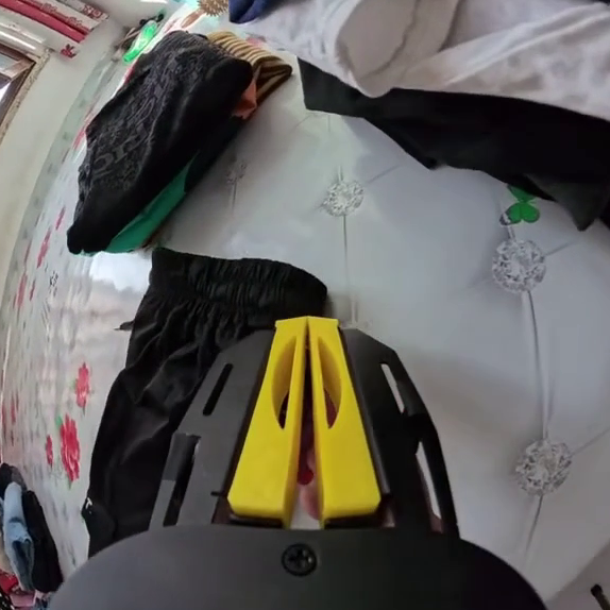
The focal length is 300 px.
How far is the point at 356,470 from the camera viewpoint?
0.063 m

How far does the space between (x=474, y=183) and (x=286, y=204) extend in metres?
0.154

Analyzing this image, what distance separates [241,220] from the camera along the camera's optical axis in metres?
0.284

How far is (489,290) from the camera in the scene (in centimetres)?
16.5

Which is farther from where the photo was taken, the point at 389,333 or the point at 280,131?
the point at 280,131

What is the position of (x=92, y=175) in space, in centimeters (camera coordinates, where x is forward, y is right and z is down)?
(26.7, -23.2, -14.9)

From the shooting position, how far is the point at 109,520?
28.7cm

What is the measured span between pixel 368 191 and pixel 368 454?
201 millimetres

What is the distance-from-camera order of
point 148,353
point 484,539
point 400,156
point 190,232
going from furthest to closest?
point 190,232, point 148,353, point 400,156, point 484,539

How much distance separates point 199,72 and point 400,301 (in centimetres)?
27.7

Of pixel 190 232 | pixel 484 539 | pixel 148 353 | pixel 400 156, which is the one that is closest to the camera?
pixel 484 539

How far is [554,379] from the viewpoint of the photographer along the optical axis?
0.439 feet

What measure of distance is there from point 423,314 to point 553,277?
8.7 cm

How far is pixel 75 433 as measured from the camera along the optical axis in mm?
426

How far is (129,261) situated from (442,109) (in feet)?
1.416

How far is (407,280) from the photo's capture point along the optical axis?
19.3 centimetres

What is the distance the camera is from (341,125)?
0.249m

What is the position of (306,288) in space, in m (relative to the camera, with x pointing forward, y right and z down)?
(0.203, 0.001, -0.011)

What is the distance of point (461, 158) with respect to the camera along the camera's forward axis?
13.4 centimetres

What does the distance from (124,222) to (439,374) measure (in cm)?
32.6

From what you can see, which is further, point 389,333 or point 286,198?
point 286,198

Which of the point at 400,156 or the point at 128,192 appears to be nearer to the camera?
the point at 400,156

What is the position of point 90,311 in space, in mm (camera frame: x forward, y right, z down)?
(455, -383, 5)
